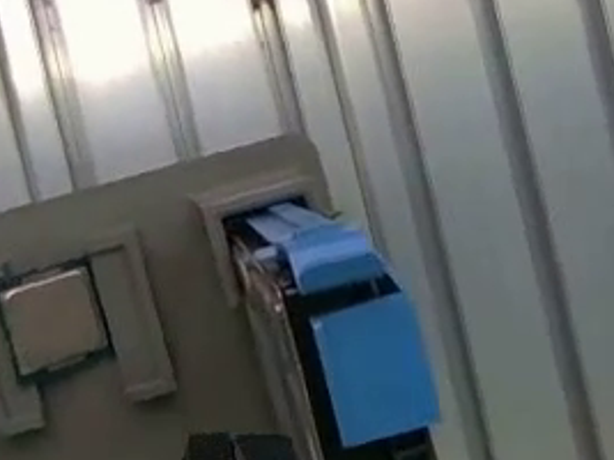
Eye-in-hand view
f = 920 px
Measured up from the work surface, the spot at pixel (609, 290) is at 0 inches.
